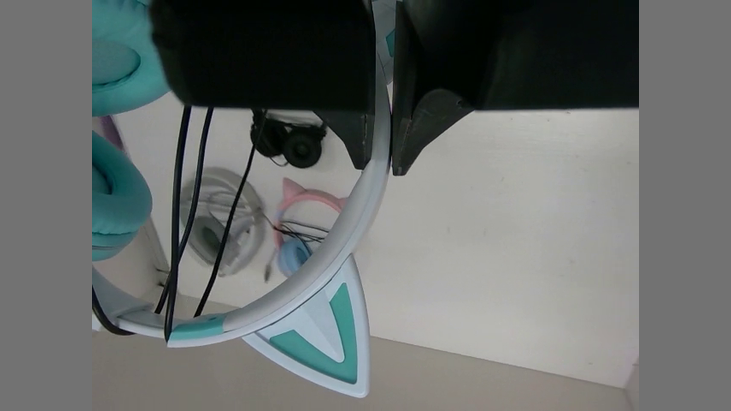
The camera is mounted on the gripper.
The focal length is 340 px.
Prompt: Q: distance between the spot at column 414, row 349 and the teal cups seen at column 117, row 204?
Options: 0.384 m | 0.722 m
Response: 0.722 m

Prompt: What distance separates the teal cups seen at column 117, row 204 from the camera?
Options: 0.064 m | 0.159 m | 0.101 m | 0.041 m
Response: 0.159 m

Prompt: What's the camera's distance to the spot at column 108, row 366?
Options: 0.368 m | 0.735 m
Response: 0.735 m

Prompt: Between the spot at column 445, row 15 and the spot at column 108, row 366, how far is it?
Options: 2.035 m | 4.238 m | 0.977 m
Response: 0.977 m

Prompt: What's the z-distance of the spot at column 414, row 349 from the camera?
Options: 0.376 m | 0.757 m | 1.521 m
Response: 0.757 m

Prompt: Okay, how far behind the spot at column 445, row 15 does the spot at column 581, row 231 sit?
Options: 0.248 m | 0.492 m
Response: 0.492 m

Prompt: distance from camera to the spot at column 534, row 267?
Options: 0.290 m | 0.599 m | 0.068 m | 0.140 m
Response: 0.599 m

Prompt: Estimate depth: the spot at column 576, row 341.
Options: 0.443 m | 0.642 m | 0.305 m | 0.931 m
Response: 0.642 m

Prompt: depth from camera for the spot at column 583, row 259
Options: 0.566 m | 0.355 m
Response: 0.566 m

